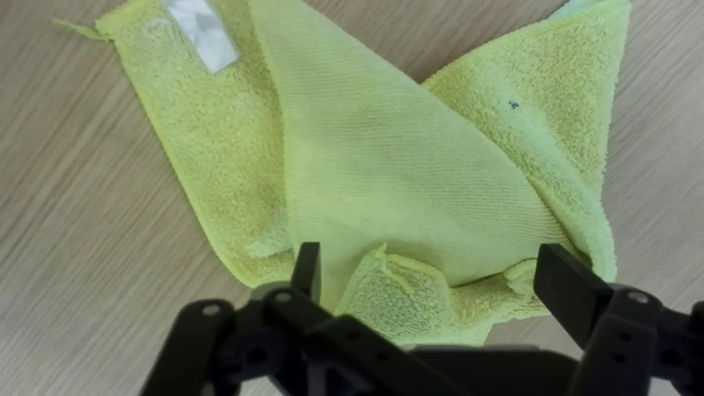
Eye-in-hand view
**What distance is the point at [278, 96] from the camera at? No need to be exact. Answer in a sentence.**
In camera coordinates, the point at [278, 96] has a depth of 0.21 metres.

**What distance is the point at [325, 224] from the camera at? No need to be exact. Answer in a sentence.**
In camera coordinates, the point at [325, 224] has a depth of 0.20 metres.

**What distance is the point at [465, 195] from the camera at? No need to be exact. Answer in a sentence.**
In camera coordinates, the point at [465, 195] has a depth of 0.19 metres.

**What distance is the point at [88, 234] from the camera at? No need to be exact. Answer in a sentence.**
In camera coordinates, the point at [88, 234] has a depth of 0.22 metres.

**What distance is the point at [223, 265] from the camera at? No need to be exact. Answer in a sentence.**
In camera coordinates, the point at [223, 265] has a depth of 0.23 metres.

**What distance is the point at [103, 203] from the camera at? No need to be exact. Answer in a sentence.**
In camera coordinates, the point at [103, 203] has a depth of 0.22 metres.

